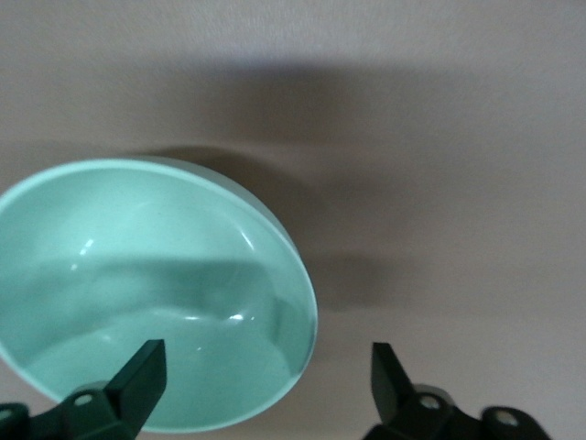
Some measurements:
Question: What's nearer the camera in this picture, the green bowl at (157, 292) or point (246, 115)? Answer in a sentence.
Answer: I'd say point (246, 115).

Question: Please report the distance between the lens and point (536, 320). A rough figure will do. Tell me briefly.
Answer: Somewhere near 21 centimetres.

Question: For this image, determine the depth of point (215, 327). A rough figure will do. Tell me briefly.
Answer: 19 centimetres or so.

